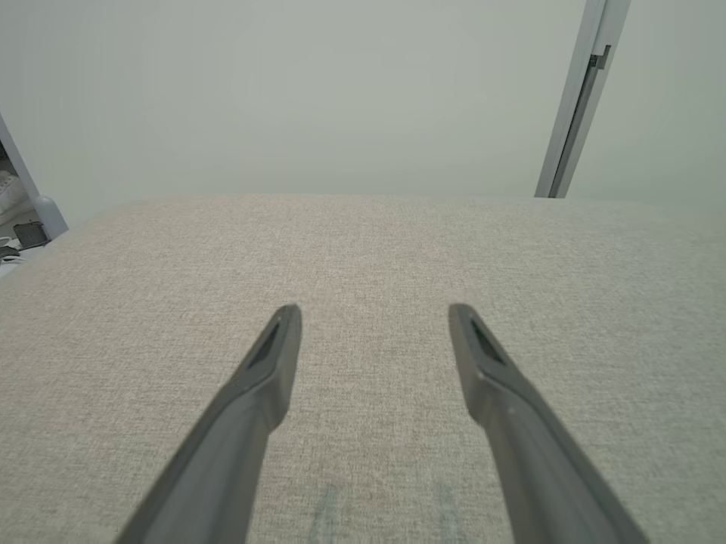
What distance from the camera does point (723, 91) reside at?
52.6cm

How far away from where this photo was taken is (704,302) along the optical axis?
9.32 inches

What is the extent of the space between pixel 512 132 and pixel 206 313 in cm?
55.5

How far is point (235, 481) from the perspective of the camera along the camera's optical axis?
66 mm

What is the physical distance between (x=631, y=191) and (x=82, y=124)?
37.74 inches

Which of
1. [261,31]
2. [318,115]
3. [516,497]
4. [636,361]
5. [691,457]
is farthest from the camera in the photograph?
[318,115]

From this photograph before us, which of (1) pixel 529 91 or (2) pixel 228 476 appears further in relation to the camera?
(1) pixel 529 91

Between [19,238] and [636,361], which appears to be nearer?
[636,361]

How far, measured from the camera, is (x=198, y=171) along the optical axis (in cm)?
66.2

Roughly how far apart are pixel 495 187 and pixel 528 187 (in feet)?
0.20

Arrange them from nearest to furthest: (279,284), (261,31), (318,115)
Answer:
(279,284) < (261,31) < (318,115)

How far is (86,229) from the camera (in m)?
0.36

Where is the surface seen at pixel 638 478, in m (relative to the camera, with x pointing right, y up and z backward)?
(0.118, -0.089, -0.151)

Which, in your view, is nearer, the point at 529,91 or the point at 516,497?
the point at 516,497

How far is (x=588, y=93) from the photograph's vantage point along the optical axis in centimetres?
55.6

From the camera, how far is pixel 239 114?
59.9cm

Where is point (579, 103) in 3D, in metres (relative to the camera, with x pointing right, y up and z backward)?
(0.348, 0.272, -0.570)

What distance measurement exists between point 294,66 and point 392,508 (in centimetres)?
58.1

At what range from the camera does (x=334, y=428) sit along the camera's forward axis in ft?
0.58

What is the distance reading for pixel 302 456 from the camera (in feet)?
0.55

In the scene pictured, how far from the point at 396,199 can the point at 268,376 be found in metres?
0.34

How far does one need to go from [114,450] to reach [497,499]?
0.559 feet

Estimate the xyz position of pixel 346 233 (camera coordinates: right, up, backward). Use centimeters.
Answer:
(-1.4, 3.2, -32.3)
